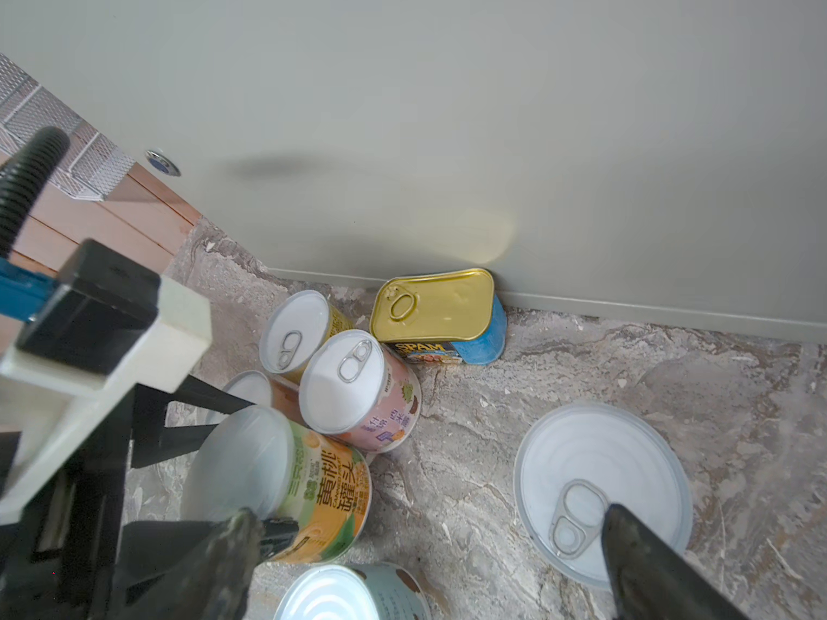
Is the pink-labelled can still farther away than 8.6 centimeters along the line the tool tip is pointing?
Yes.
Give the along-axis distance from the fingertip plane to the white lid at (590, 451). I need it in centimeters.
6.8 centimeters.
Gripper aimed at the pink-labelled can, within 3.6 centimeters?
No.
